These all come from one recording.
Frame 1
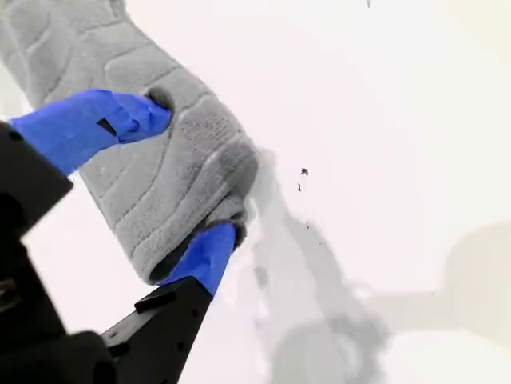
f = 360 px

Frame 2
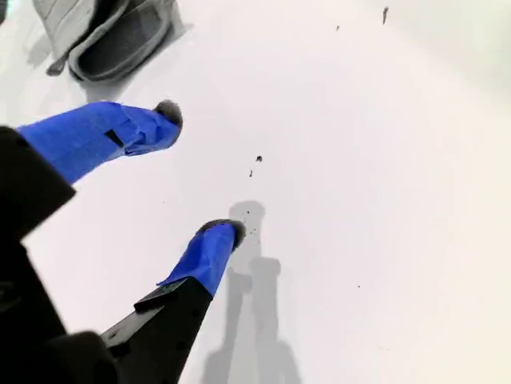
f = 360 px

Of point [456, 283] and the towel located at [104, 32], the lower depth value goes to point [456, 283].
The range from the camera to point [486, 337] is 10.7 cm.
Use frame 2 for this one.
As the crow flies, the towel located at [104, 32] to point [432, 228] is 26.7 cm.
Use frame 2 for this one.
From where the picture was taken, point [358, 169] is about 14.6 cm away.
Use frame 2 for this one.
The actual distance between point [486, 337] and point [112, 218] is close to 19.9 cm.
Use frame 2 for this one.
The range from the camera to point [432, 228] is 12.4 cm.
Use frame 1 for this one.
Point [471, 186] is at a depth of 14.7 cm.
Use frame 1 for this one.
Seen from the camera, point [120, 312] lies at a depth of 26.7 cm.
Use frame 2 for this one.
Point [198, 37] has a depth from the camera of 23.8 cm.
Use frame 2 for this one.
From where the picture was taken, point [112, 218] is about 22.5 cm away.
